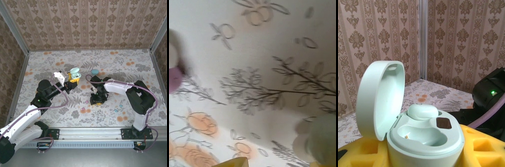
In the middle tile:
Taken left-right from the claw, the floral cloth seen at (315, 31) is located 0.011 m right.
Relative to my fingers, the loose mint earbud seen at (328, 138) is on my right.
